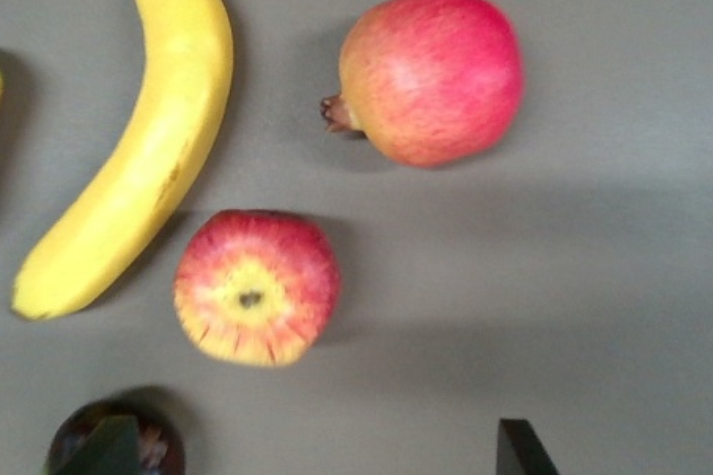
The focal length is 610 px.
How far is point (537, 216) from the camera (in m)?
0.30
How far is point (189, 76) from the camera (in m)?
0.27
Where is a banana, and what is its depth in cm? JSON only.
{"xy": [118, 214], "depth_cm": 26.9}
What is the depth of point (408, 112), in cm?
23.6
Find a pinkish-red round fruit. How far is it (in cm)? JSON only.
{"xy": [430, 66], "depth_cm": 23.0}
